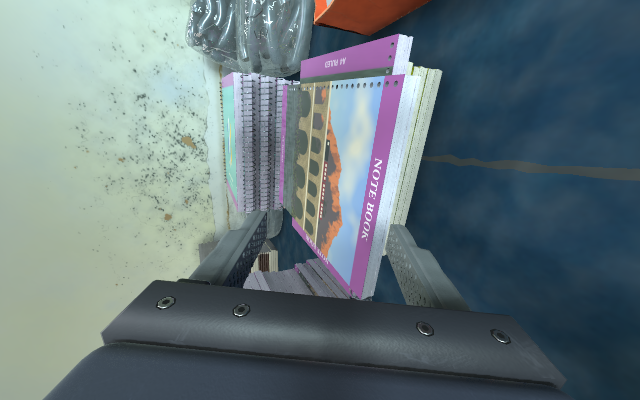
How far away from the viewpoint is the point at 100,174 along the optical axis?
842mm

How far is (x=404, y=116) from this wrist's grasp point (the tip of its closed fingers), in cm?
10.9

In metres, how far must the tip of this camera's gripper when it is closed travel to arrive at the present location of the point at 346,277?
0.130

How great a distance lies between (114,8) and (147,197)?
60.6 cm

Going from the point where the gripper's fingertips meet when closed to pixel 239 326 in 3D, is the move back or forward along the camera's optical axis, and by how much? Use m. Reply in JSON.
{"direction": "back", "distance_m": 0.101}

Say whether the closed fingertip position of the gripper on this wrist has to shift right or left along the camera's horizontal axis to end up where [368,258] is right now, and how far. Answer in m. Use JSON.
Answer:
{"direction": "right", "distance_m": 0.042}

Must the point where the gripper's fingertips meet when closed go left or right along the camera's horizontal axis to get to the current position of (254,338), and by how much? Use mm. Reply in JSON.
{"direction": "left", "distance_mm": 21}

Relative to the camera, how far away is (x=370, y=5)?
1.047 ft

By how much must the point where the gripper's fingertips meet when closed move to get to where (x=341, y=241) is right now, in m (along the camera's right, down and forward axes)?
(0.020, 0.027, 0.112)

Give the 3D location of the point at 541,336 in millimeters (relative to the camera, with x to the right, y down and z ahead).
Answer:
(215, 133, 234)

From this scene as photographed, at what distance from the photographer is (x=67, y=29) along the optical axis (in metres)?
0.701

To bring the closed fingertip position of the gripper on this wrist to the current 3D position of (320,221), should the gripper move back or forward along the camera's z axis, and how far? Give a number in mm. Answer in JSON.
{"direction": "forward", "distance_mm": 157}

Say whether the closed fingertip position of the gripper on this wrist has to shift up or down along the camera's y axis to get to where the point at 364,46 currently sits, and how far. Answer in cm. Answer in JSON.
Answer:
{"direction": "up", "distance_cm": 17.5}

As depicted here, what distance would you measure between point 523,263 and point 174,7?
111.8cm

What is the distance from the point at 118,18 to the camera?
74.1cm

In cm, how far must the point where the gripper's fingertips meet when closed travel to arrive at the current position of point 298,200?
22.8

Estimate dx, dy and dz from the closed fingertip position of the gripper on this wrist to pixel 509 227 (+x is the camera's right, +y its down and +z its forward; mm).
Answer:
(192, 8, 88)

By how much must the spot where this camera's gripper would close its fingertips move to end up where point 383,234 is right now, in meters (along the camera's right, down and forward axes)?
(0.055, 0.012, 0.066)

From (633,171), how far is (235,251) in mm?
280

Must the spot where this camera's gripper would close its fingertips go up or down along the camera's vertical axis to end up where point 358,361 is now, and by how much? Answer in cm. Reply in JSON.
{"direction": "down", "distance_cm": 1.7}
